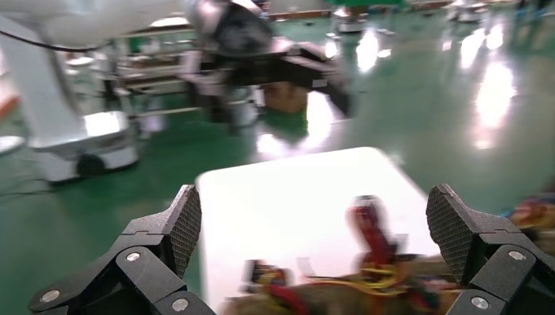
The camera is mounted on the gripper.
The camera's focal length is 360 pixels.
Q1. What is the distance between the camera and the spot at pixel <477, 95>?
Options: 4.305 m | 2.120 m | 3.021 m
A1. 3.021 m

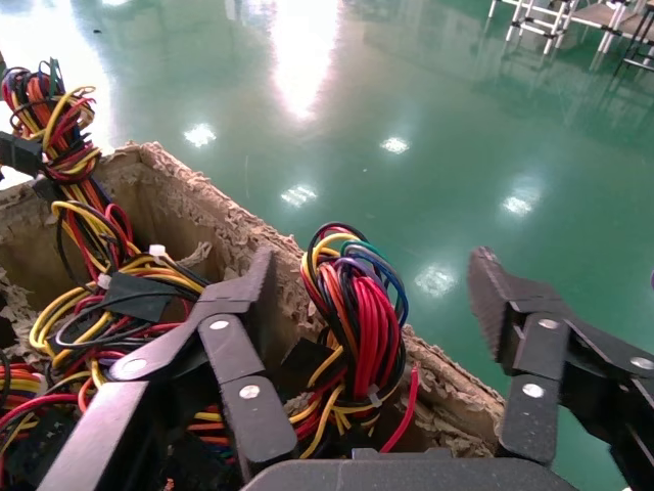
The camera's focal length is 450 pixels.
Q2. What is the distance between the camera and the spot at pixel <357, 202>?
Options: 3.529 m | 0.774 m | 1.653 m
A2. 1.653 m

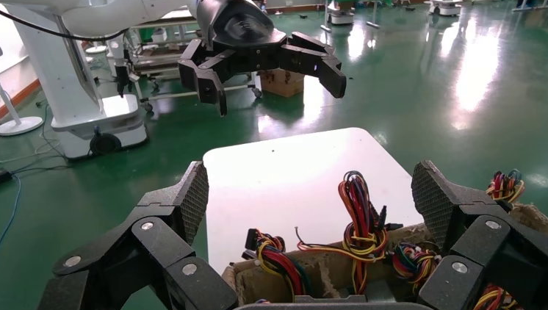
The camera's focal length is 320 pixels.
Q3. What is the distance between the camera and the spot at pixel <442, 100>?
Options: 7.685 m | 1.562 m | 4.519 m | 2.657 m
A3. 2.657 m

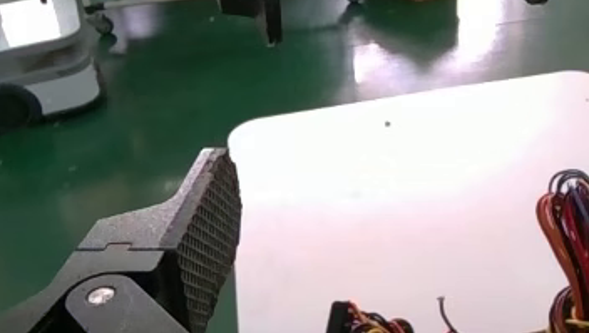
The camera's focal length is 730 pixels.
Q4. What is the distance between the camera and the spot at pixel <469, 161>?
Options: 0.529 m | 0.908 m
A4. 0.908 m

